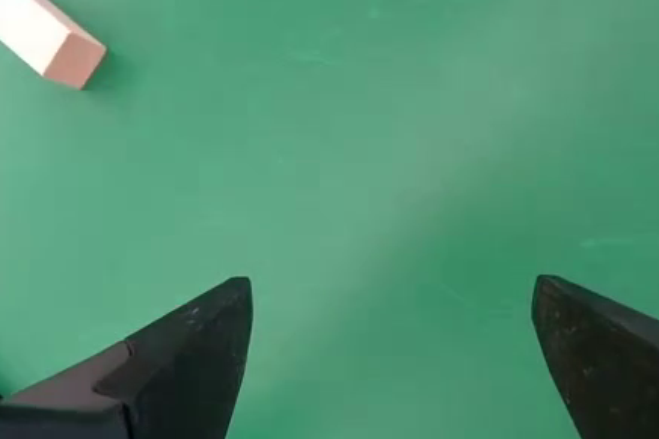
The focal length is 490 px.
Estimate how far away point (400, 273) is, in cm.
24.3
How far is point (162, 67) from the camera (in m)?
0.269
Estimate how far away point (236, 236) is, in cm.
26.1
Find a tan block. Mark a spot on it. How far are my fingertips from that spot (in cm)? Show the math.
Where the fingertips would meet: at (393, 307), depth ≈ 11.0 cm
Tan block: at (39, 32), depth ≈ 25.3 cm
Ahead = object depth - fingertip depth = 25.3 - 11.0 = 14.3 cm
Right of the fingertips ≈ -17.1 cm
Down from the fingertips ≈ -11.8 cm
Total distance = √(ahead² + right² + down²) = √(14.3² + (-17.1)² + (-11.8)²) = 25.2 cm
